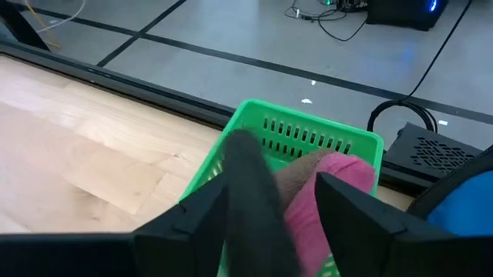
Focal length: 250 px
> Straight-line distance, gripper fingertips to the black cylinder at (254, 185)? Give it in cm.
About 2.5 cm
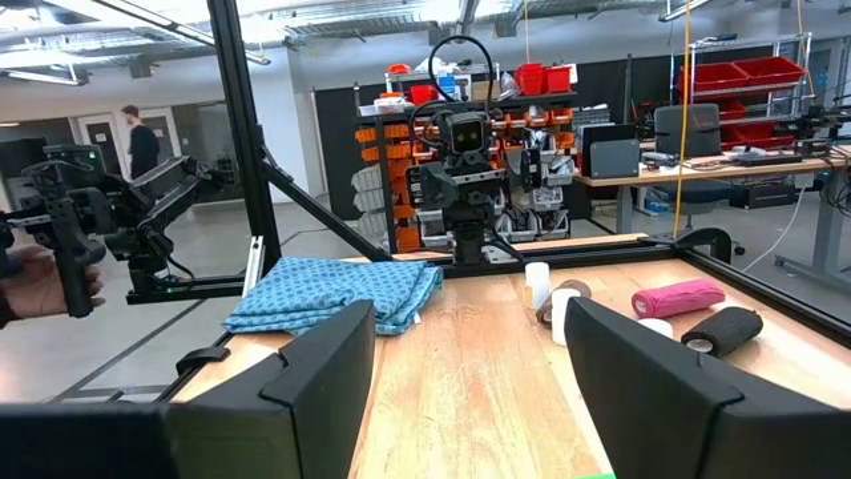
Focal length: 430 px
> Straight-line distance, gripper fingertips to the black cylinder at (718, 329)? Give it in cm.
About 44.0 cm
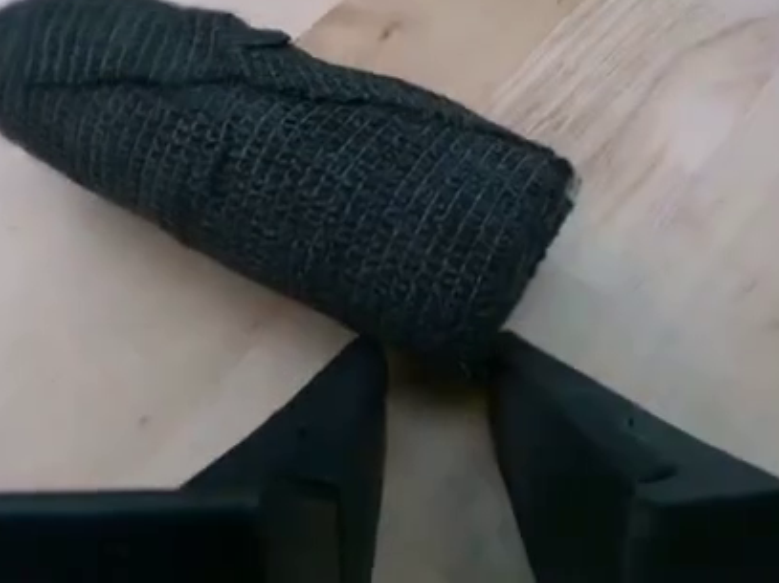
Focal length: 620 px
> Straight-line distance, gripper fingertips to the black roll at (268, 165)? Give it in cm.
About 4.4 cm
